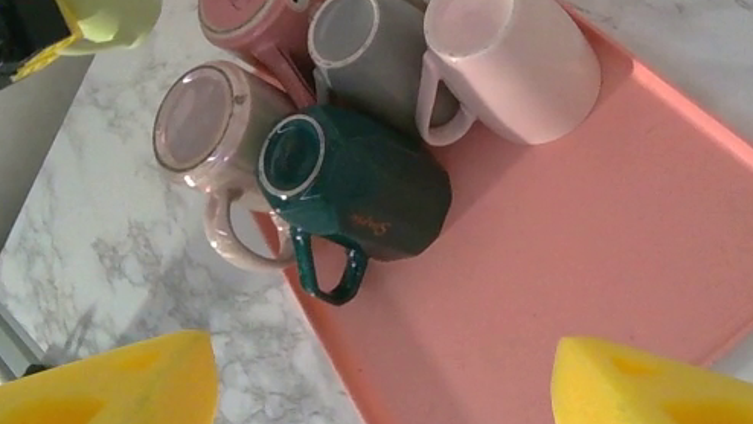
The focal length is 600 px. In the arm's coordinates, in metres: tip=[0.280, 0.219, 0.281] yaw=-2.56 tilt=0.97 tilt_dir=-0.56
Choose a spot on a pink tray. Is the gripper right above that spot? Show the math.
Pink tray: at (625, 264)
Spot straight below the gripper: (658, 386)
Error right in the picture ~ -0.005 m
Error up in the picture ~ 0.061 m
Picture right, in the arm's axes = (cos(yaw), sin(yaw)) = (cos(-2.56), sin(-2.56)) = (-0.836, -0.549)
Picture up, in the arm's axes = (-sin(yaw), cos(yaw)) = (0.549, -0.836)
Move = error right * picture right + error up * picture up = -0.005 * (-0.836, -0.549) + 0.061 * (0.549, -0.836) = (0.038, -0.048) m
New position = tip + move = (0.280, 0.219) + (0.038, -0.048) = (0.318, 0.171) m
Distance to move = sqrt(0.038**2 + (-0.048)**2) = 0.061 m
Lined up (within 0.02 m)? 0.061 >= 0.02, so no
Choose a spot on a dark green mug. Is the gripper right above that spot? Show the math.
Dark green mug: at (358, 188)
Spot straight below the gripper: (658, 386)
Error right in the picture ~ -0.120 m
Error up in the picture ~ 0.099 m
Picture right, in the arm's axes = (cos(yaw), sin(yaw)) = (cos(-2.56), sin(-2.56)) = (-0.836, -0.549)
Picture up, in the arm's axes = (-sin(yaw), cos(yaw)) = (0.549, -0.836)
Move = error right * picture right + error up * picture up = -0.120 * (-0.836, -0.549) + 0.099 * (0.549, -0.836) = (0.155, -0.017) m
New position = tip + move = (0.280, 0.219) + (0.155, -0.017) = (0.435, 0.202) m
Distance to move = sqrt(0.155**2 + (-0.017)**2) = 0.156 m
Lined up (within 0.02 m)? 0.156 >= 0.02, so no
